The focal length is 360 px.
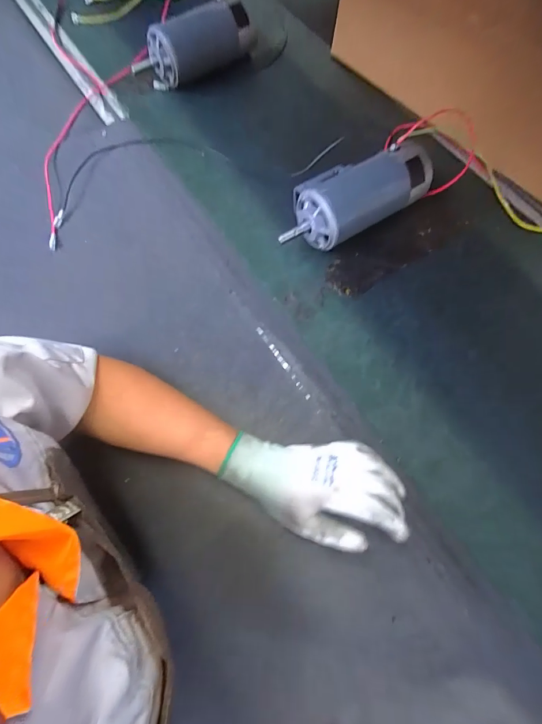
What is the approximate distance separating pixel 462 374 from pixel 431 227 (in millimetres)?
238

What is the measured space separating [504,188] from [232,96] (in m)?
0.48

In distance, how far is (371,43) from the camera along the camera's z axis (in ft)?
2.46

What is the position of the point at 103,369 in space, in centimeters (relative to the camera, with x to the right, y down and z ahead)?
(-17.6, 0.8, 37.7)

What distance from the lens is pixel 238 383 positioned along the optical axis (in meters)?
0.44

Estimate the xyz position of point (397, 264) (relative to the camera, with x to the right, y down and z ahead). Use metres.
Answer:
(0.181, -0.140, 0.513)

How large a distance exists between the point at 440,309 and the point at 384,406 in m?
0.17

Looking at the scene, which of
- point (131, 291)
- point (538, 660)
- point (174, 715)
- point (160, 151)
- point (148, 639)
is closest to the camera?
point (148, 639)

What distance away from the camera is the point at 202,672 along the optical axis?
1.061ft

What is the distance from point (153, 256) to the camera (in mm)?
507

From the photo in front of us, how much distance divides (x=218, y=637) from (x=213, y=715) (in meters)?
0.06

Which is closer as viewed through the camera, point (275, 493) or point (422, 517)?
point (275, 493)

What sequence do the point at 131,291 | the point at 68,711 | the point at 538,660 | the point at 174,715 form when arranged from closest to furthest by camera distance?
the point at 68,711 → the point at 174,715 → the point at 538,660 → the point at 131,291

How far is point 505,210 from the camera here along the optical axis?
0.56 metres

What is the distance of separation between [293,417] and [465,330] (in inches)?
10.17

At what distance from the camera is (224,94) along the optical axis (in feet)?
2.08

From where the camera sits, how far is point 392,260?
1.690ft

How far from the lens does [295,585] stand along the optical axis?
1.182 ft

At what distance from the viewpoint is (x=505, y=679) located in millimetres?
332

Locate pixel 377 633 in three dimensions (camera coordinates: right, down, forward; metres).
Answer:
(0.104, 0.265, 0.351)

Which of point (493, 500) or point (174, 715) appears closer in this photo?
point (174, 715)

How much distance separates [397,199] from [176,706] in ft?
2.01

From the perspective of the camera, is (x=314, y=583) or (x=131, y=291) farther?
(x=131, y=291)
